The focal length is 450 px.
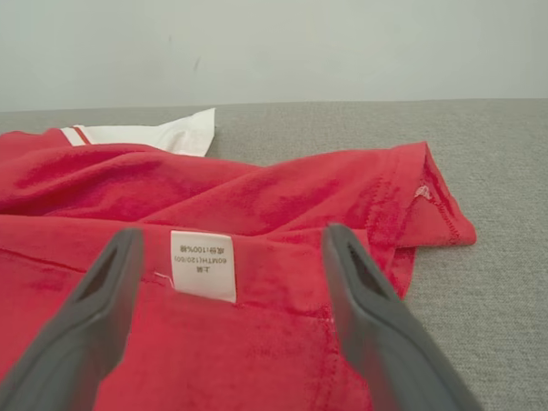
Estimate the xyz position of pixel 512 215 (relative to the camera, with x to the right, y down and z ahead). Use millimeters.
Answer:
(142, 6, 273)

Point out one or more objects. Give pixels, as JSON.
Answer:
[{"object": "garment", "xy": [175, 230]}]

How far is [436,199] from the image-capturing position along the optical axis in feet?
0.832

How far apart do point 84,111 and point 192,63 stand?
0.690 ft

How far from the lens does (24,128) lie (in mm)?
401

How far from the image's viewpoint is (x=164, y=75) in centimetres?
63.1

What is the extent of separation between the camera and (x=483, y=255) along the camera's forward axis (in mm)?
243

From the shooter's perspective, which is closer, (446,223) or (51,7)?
(446,223)

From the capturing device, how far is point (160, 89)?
0.640 m

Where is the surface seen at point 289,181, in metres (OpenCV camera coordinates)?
(0.008, -0.013, 0.240)

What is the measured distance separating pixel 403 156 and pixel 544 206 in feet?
0.379

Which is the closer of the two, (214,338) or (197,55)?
(214,338)

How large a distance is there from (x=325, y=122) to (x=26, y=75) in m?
0.483

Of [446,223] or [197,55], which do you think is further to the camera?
[197,55]

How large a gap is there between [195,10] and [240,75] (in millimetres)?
100

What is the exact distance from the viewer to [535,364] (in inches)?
7.47

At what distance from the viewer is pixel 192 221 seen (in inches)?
8.78

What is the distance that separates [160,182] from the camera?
0.238 metres
